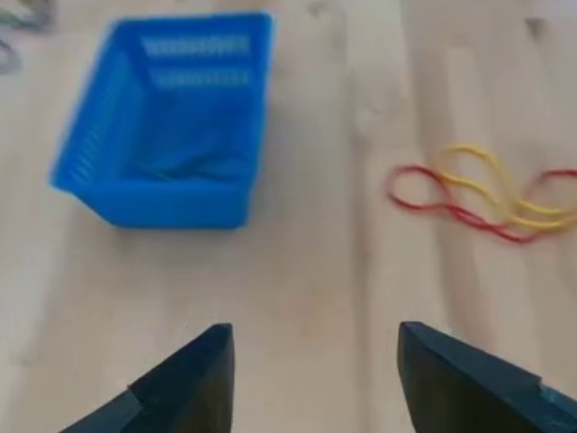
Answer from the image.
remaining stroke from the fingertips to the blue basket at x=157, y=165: 25.4 cm.
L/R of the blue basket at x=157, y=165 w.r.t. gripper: Left.
